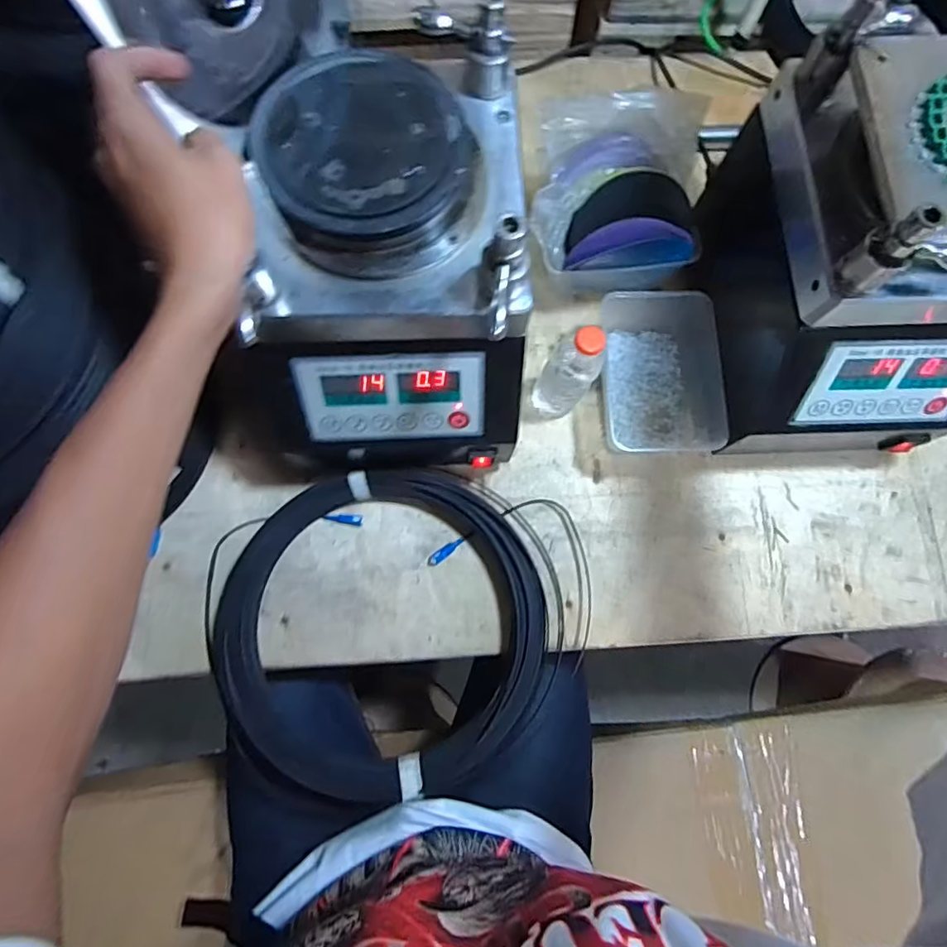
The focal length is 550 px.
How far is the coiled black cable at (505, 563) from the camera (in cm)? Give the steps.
Endpoints: (377, 472), (377, 810)
Actual size ≈ 33.5 cm
Size in the image = 810 - 472 = 338 px
Depth = focal length * actual size / size in the image = 550 * 33.5 / 338 = 54.5 cm
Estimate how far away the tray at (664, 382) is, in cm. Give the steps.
Endpoints: (664, 291), (664, 453)
Actual size ≈ 17.7 cm
Size in the image = 453 - 291 = 162 px
Depth = focal length * actual size / size in the image = 550 * 17.7 / 162 = 60.1 cm
